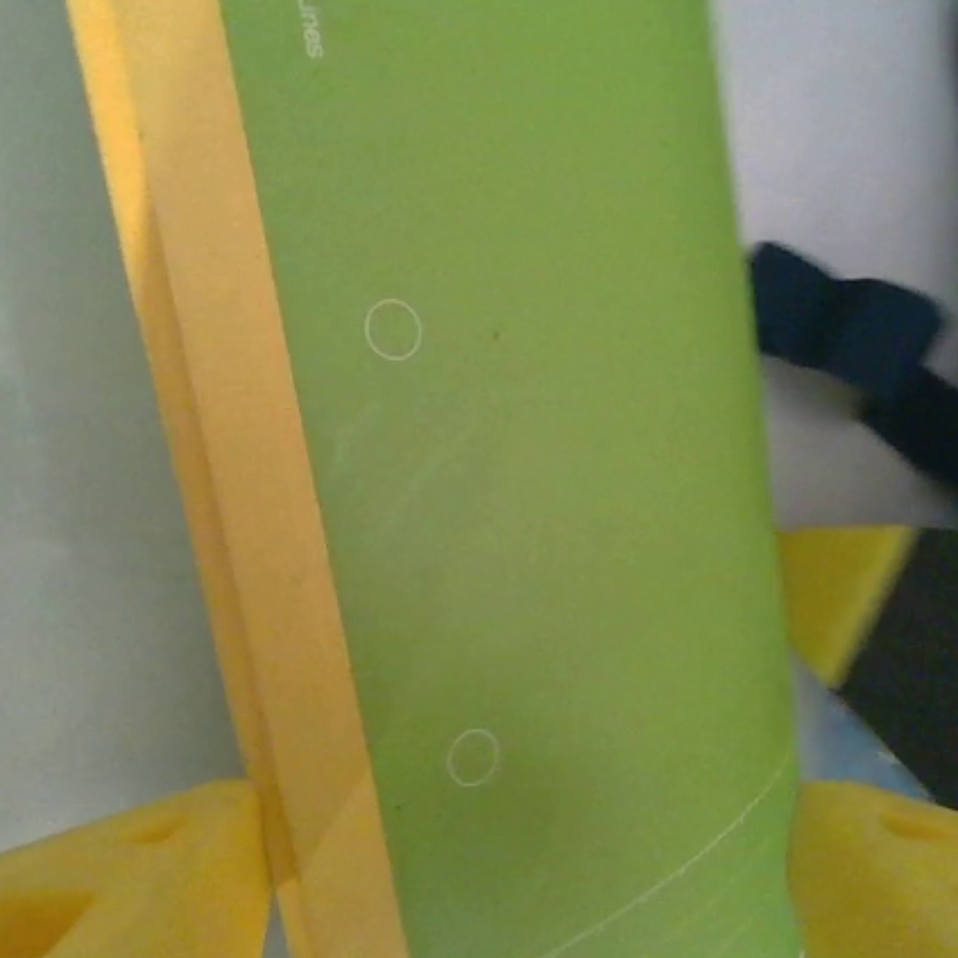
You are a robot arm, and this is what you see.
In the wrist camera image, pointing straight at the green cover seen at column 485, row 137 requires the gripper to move up.
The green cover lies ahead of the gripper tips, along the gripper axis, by 4 cm.
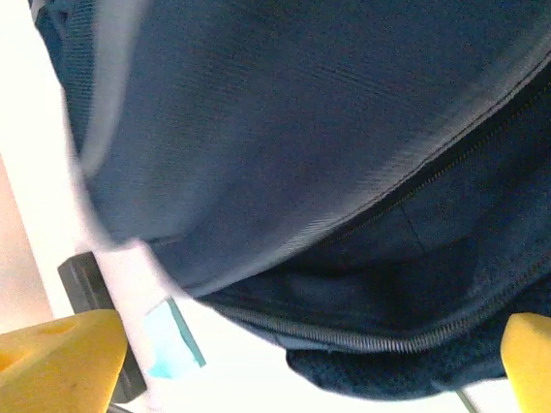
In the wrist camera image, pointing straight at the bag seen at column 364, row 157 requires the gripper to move up.
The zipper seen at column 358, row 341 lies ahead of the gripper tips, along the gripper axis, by 3 cm.
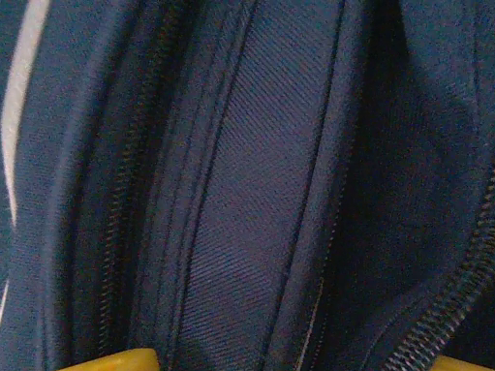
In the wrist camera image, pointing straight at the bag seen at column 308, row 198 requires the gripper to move up.
